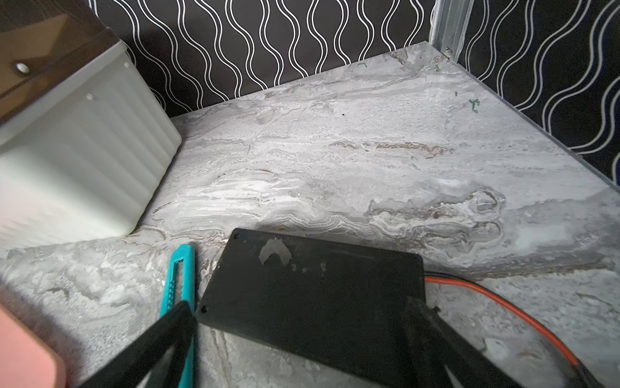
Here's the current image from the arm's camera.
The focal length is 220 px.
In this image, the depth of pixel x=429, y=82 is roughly 11.4 in.
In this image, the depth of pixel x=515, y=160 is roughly 7.6 in.
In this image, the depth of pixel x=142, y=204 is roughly 10.2 in.
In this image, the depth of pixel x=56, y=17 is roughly 7.5 in.
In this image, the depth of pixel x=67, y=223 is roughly 8.4 in.
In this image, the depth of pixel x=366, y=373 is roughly 4.4 in.
